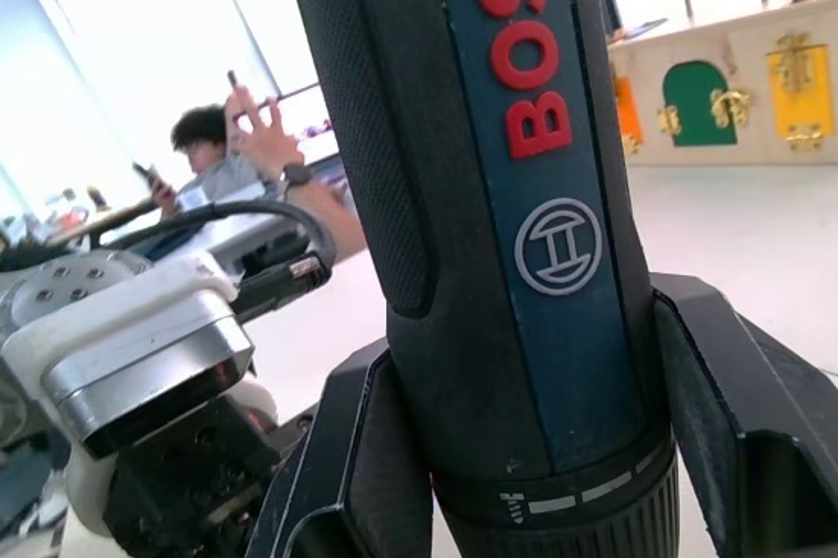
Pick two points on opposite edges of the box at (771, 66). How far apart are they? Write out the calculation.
True size ≈ 12.9 cm
Edge pixels: (770, 6), (774, 162)
Size in the image = √((774 − 770)² + (162 − 6)²) = 156 px
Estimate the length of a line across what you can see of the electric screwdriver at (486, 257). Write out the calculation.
True size ≈ 3.3 cm
Edge pixels: (378, 276), (636, 232)
Size in the image = √((636 − 378)² + (276 − 232)²) = 262 px
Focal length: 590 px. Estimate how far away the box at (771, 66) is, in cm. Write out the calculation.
Distance from the camera = focal length × true size / size in the image = 590 × 12.9 / 156 = 48.8 cm
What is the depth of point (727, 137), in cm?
53.6
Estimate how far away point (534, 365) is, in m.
0.073
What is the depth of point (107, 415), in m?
0.127
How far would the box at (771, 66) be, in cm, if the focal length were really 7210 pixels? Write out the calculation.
Distance from the camera = focal length × true size / size in the image = 7210 × 12.9 / 156 = 596.2 cm
